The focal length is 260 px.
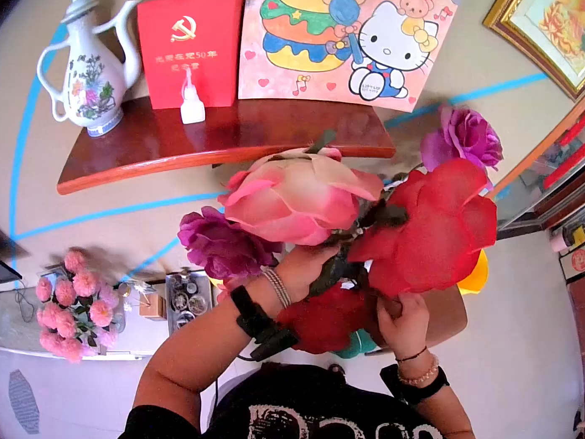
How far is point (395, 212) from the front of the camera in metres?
0.322

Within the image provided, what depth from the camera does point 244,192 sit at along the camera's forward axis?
0.276 meters

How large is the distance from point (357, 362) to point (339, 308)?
3.485 ft

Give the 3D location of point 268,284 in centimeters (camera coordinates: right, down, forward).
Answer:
(-3.1, 8.0, 31.4)

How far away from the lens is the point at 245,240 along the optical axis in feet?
1.385

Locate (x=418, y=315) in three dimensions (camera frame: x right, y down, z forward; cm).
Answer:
(17.8, 13.4, 31.7)

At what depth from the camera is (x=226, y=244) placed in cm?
41.3

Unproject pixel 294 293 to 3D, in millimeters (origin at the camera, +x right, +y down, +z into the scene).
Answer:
(2, 96, 327)

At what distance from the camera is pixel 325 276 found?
1.217 ft

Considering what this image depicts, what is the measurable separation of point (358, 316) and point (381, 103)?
38.5 cm

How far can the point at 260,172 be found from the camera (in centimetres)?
28.8

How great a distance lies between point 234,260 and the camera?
0.427m

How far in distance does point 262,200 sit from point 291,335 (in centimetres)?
17.8

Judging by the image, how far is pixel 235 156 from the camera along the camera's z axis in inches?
13.75

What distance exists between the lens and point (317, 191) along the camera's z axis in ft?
0.856

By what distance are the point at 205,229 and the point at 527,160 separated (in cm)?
115.5

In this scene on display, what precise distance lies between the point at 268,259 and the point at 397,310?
23.7 centimetres
